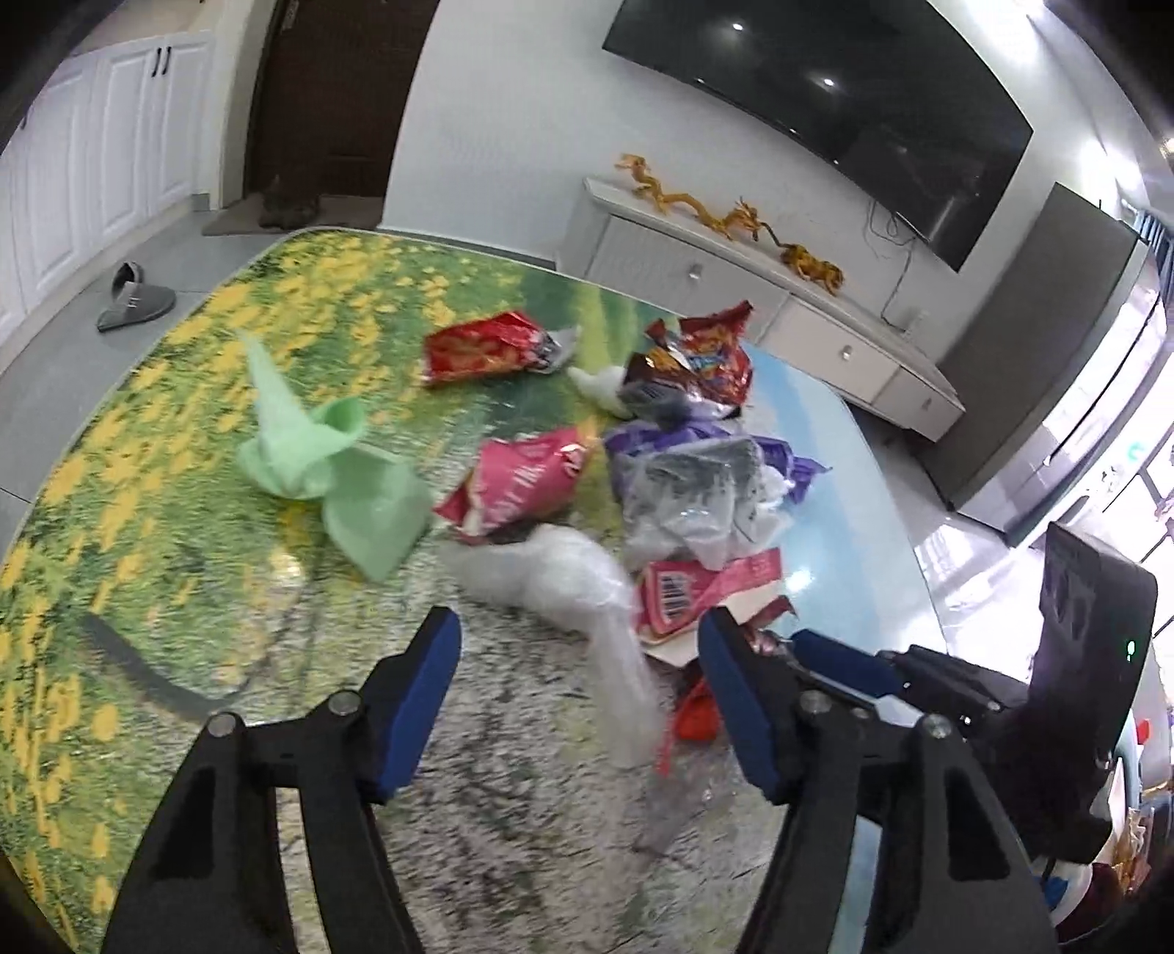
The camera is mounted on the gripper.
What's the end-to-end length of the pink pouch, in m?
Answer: 0.065 m.
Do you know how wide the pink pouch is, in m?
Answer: 0.034 m.
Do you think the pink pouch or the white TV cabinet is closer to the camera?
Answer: The pink pouch.
